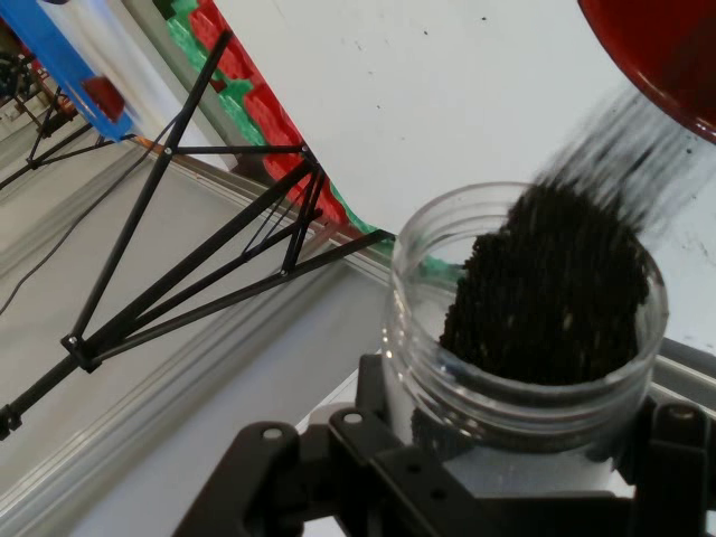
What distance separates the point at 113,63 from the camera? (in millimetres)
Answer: 1610
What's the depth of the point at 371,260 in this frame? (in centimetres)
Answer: 107.8
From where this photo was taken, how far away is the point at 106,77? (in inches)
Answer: 72.3
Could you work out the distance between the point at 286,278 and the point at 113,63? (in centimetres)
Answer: 98.9
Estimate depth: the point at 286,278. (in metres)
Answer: 0.904
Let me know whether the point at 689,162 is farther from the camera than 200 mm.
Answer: yep
